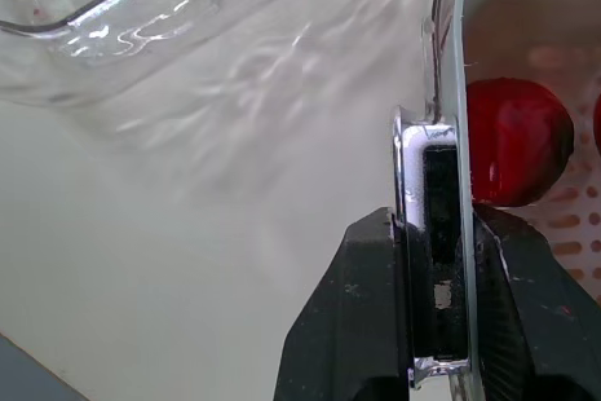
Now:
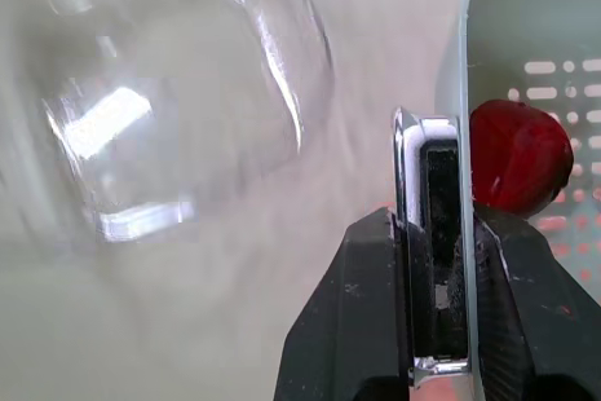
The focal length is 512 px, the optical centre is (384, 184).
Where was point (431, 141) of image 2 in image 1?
moved
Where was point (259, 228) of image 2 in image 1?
[259, 10]
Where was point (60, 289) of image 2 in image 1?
[13, 130]
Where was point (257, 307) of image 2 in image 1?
[274, 122]
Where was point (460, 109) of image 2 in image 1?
moved
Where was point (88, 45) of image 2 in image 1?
out of view
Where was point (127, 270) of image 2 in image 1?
[92, 95]
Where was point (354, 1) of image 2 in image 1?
out of view
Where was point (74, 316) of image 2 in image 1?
[38, 163]
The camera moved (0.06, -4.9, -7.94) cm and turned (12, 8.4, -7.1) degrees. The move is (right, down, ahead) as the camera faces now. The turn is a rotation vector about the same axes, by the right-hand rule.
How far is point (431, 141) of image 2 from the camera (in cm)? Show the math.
In image 1: it moved, so can't triangulate
Depth by eye ≈ 8.1 cm
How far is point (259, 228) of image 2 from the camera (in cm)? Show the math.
In image 1: (259, 10)
Lens distortion: small
Corrected for the turn = (259, 10) rotated by (-12, -8.4, 7.1) degrees = (201, 100)
Disparity in y = 100 - 228 = -128 px
Pixels from centre = 100 - 184 = -84 px
Depth = (focal length · move down - pixels from centre · move ahead) / disparity = (512 · (-4.9) - (-84) · (-7.94)) / (-128) = (-2508.8 - 666.96) / (-128) = -3175.76 / (-128) = 24.8 cm
